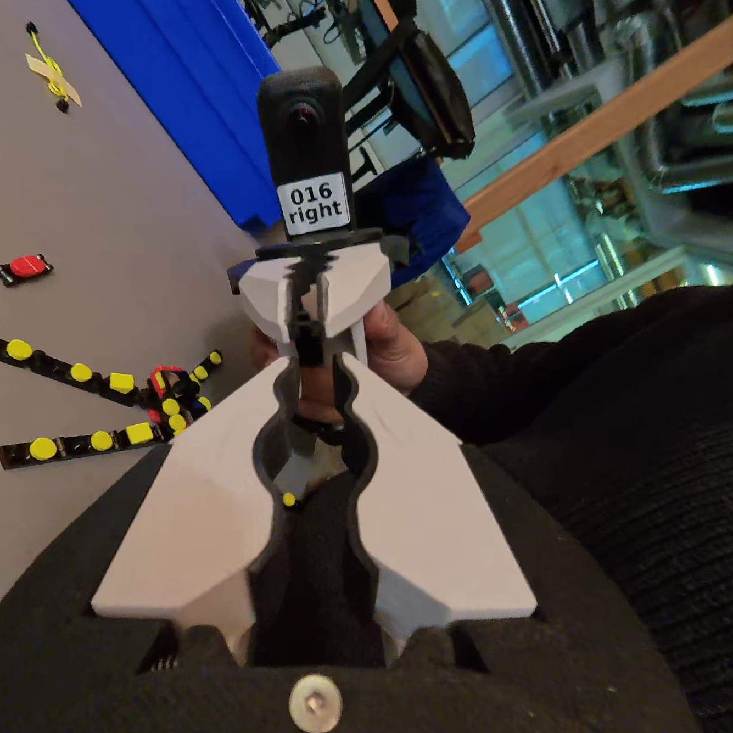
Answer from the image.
How long would a straight line from the surface at (436,626) to the surface at (482,465) be, in m? No need to be exact. Return JSON.
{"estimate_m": 0.04}
Estimate the real-world distance between the surface at (540,55) and the surface at (94,75). Answer in m. No need to be exact. Return JSON.
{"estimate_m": 6.31}
Estimate how far from the lens the surface at (94,75) is. Answer in m. No need to be exact. Return JSON.
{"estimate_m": 0.35}
Quick one: depth of the surface at (540,55), in m? No need to be exact. Return JSON.
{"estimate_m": 5.42}
Depth-wise, which is further back, the surface at (482,465) or the surface at (415,309)? Return JSON.
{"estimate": "surface at (415,309)"}
Need the farther of the surface at (380,543) and the surface at (601,546) from the camera. Return JSON.
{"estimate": "surface at (601,546)"}
Along the viewing direction, how far away is the surface at (436,626), in m? No need to be exact. Return JSON.
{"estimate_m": 0.06}
